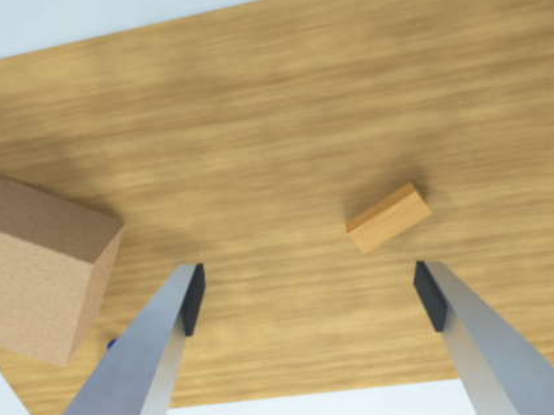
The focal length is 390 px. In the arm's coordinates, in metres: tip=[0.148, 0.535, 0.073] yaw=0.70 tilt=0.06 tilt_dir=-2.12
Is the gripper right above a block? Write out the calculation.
Block: at (387, 218)
Going straight down, the gripper lands at: (308, 142)
Gap right in the image ≈ 0.063 m
Gap up in the image ≈ -0.056 m
Image right, in the arm's axes = (cos(yaw), sin(yaw)) = (cos(0.70), sin(0.70)) = (0.765, 0.644)
Image up, in the arm's axes = (-sin(yaw), cos(yaw)) = (-0.644, 0.765)
Move = gap right × image right + gap up × image up = 0.063 × (0.765, 0.644) + (-0.056) × (-0.644, 0.765) = (0.084, -0.002) m
New position = tip + move = (0.148, 0.535) + (0.084, -0.002) = (0.232, 0.533) m
Distance to move = √(0.084² + (-0.002)²) = 0.084 m
Lined up (within 0.02 m)? 0.084 ≥ 0.02, so no
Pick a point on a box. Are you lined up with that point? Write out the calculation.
Box: at (29, 267)
Going straight down, the gripper lands at: (308, 142)
Gap right in the image ≈ -0.198 m
Gap up in the image ≈ -0.077 m
Image right, in the arm's axes = (cos(yaw), sin(yaw)) = (cos(0.70), sin(0.70)) = (0.765, 0.644)
Image up, in the arm's axes = (-sin(yaw), cos(yaw)) = (-0.644, 0.765)
Move = gap right × image right + gap up × image up = -0.198 × (0.765, 0.644) + (-0.077) × (-0.644, 0.765) = (-0.102, -0.186) m
New position = tip + move = (0.148, 0.535) + (-0.102, -0.186) = (0.046, 0.349) m
Distance to move = √((-0.102)² + (-0.186)²) = 0.212 m
Lined up (within 0.02 m)? 0.212 ≥ 0.02, so no
